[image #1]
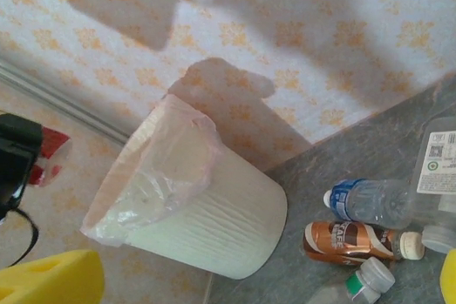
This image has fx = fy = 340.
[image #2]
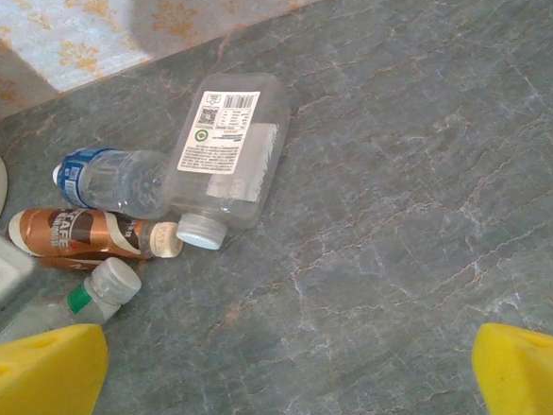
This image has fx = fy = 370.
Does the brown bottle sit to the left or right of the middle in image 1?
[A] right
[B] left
A
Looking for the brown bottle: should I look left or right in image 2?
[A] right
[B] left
B
